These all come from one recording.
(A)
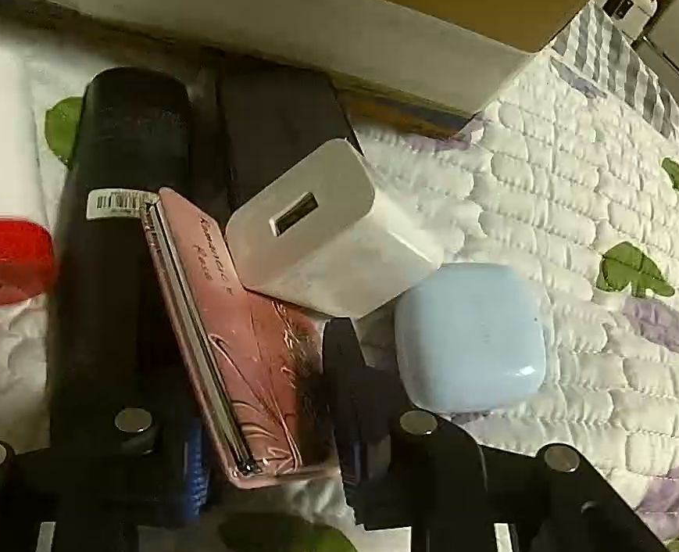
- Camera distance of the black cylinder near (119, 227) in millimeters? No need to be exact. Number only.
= 121
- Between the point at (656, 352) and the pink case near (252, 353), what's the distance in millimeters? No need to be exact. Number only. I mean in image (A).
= 160
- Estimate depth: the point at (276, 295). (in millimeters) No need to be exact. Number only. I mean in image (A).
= 113
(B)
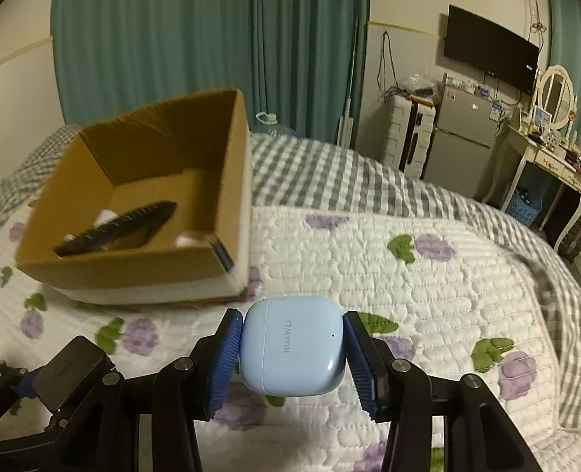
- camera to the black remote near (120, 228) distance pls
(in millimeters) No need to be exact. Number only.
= 187
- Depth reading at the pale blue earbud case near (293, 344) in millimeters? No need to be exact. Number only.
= 98
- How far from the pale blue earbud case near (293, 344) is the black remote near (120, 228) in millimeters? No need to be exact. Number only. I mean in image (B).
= 182
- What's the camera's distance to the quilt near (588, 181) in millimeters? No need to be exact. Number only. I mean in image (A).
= 202
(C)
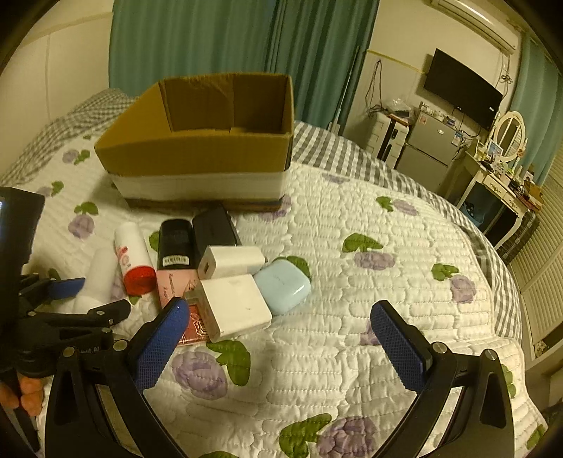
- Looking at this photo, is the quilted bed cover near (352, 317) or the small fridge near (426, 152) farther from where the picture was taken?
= small fridge
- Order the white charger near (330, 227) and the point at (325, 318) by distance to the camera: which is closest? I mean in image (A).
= white charger near (330, 227)
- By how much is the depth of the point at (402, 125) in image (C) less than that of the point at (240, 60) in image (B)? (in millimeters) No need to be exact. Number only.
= 385
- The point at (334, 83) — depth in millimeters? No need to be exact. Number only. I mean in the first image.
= 162
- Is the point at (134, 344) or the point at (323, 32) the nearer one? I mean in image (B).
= point at (134, 344)
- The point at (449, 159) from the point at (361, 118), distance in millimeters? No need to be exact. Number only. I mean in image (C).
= 859
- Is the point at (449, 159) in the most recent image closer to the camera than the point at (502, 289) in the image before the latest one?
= no
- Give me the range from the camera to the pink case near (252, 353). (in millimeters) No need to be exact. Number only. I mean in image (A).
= 97
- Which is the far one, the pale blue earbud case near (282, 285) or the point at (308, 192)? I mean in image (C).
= point at (308, 192)
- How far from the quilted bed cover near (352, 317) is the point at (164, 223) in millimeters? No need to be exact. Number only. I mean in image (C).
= 230
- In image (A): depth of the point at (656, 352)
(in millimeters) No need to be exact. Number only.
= 162
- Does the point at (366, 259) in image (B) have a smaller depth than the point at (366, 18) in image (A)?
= no
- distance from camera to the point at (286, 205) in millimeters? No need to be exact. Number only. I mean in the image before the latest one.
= 282
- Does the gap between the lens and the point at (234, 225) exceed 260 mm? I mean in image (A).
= no
